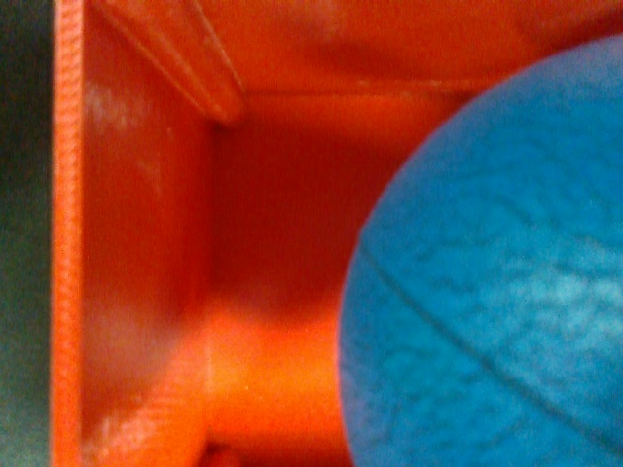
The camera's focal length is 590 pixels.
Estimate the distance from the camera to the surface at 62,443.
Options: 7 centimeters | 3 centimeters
7 centimeters

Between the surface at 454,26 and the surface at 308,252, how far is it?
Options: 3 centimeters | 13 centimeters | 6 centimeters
6 centimeters

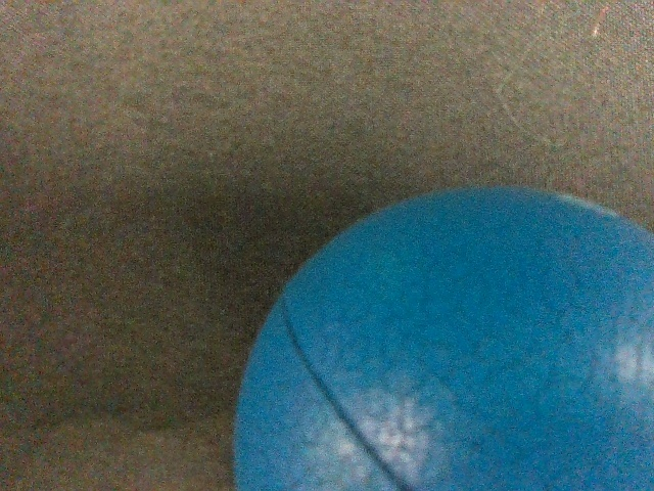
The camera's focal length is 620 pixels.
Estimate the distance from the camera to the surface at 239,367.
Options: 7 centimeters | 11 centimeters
11 centimeters

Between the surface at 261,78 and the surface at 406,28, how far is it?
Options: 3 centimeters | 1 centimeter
3 centimeters

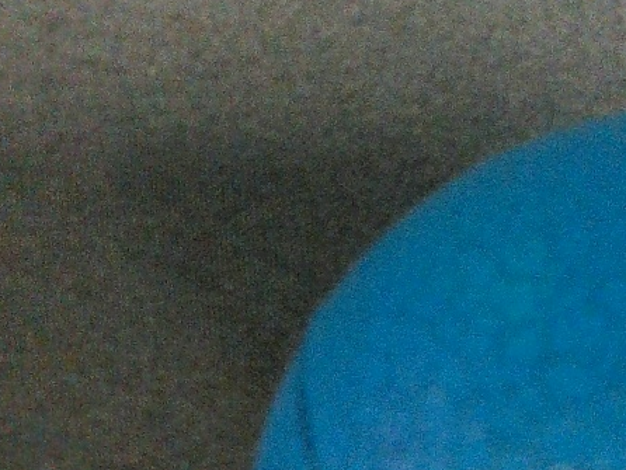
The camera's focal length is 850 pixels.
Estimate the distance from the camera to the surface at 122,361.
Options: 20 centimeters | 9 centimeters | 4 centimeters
9 centimeters

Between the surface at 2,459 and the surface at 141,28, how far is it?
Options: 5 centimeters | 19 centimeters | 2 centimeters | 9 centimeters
5 centimeters

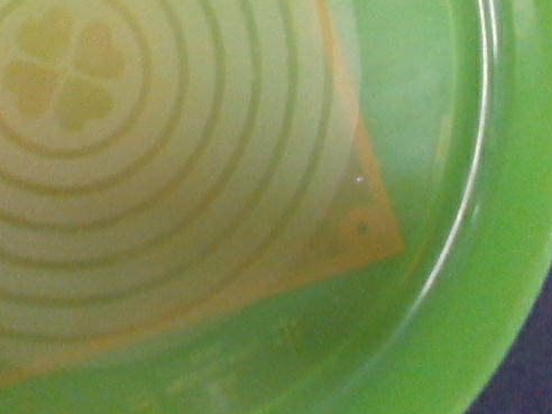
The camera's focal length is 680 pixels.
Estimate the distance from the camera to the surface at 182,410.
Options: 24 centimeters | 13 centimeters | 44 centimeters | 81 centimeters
13 centimeters

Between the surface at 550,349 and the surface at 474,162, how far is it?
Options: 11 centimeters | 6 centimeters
11 centimeters

